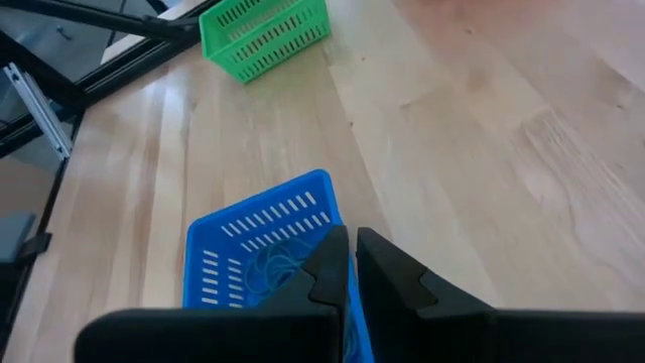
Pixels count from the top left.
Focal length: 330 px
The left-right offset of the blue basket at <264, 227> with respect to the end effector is 5.5 centimeters to the left.
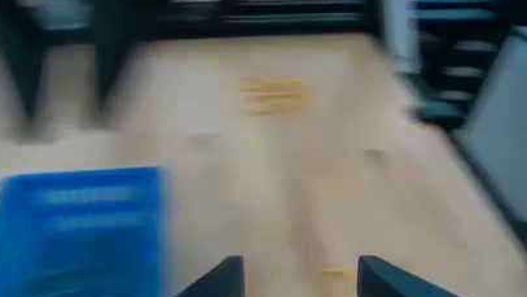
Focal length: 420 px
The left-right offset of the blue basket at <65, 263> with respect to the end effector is 15.3 centimeters to the left.
